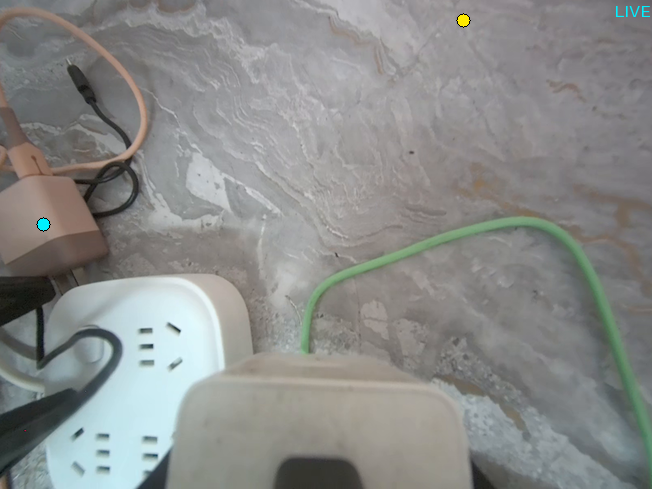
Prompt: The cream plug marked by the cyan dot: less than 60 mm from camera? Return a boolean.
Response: False

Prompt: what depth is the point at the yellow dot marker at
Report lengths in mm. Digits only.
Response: 128

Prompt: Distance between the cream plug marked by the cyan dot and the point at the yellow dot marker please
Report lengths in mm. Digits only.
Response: 222

